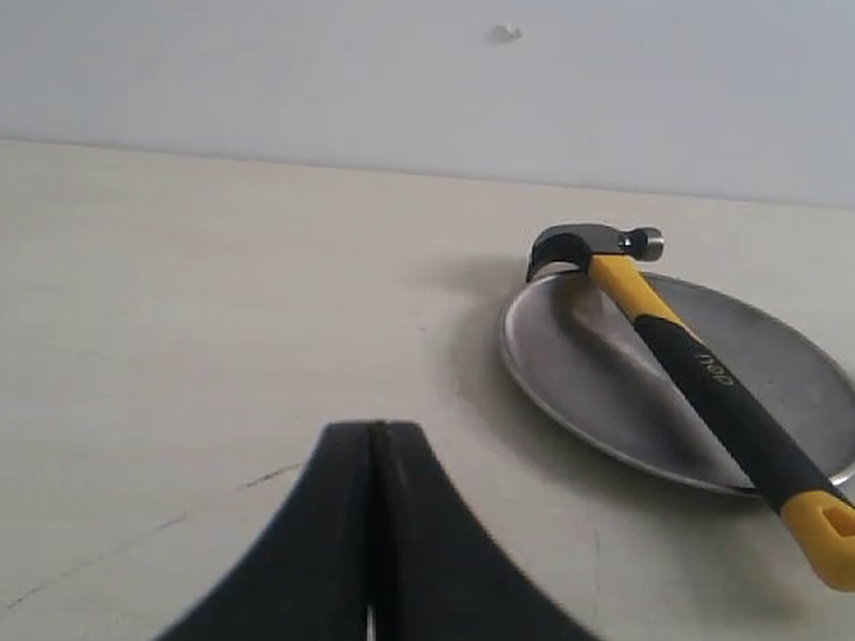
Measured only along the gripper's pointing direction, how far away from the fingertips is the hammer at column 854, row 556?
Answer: 14.6 centimetres
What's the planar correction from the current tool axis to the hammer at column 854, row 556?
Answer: 17.2 centimetres right; 13.4 centimetres down
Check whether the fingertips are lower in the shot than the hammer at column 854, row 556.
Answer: no
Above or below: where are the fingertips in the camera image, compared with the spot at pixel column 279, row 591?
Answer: above
